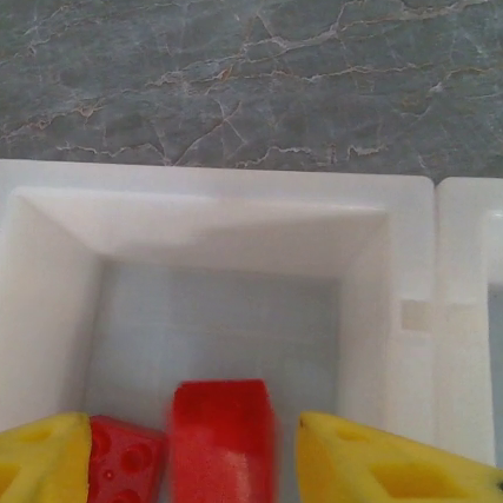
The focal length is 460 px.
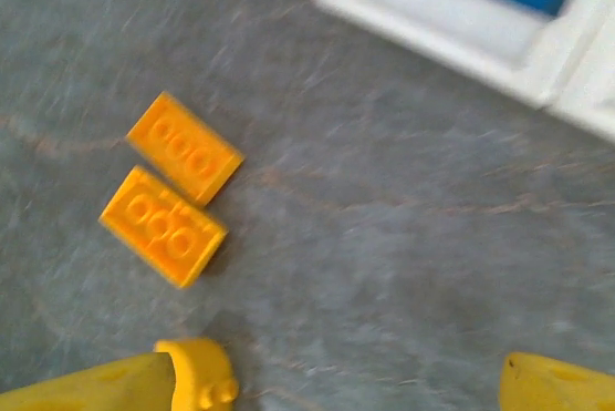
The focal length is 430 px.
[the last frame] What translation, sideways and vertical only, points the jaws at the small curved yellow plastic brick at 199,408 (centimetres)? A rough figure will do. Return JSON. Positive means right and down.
{"right_cm": -6, "down_cm": 8}
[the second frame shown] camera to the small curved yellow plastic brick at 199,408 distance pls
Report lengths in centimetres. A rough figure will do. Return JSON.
{"estimate_cm": 18}
